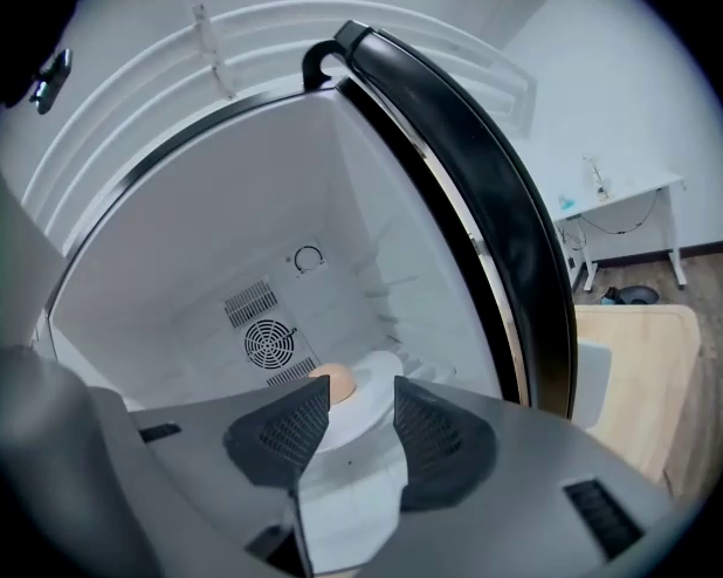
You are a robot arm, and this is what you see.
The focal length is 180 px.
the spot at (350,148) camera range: 10.7 centimetres
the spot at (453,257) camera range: 9.8 centimetres
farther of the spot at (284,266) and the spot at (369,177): The spot at (284,266)
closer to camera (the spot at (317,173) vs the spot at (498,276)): The spot at (498,276)
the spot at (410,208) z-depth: 9.8 centimetres
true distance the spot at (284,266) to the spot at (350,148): 21.4 centimetres
